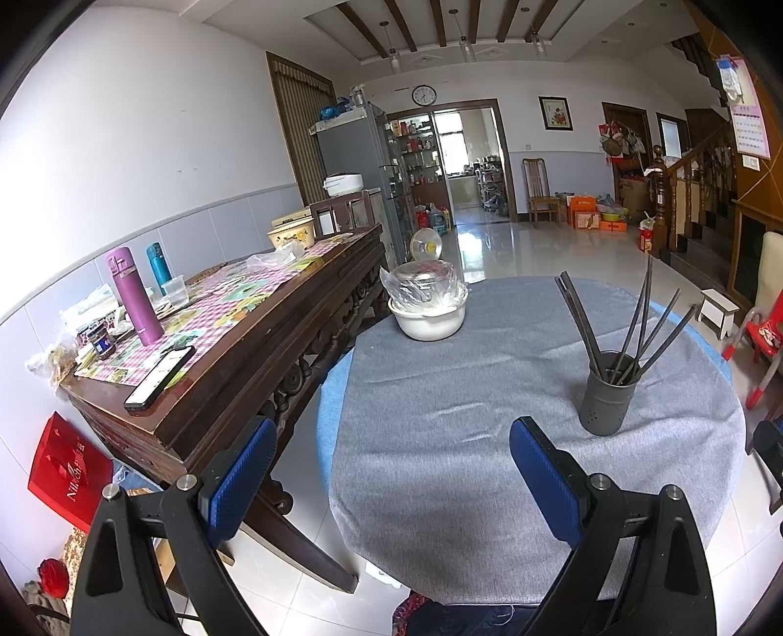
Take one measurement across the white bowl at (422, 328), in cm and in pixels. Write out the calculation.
True size ≈ 14.8 cm
Edges: (397, 320), (464, 317)
Size in the image = √((464 − 397)² + (320 − 317)²) = 67 px
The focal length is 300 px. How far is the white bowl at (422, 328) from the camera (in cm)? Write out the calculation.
Distance from the camera = focal length × true size / size in the image = 300 × 14.8 / 67 = 66.3 cm
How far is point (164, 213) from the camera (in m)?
1.102
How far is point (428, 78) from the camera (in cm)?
326.3
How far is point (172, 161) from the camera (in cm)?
108.5
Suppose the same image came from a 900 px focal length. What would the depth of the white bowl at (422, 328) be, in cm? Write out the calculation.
Distance from the camera = focal length × true size / size in the image = 900 × 14.8 / 67 = 198.8 cm
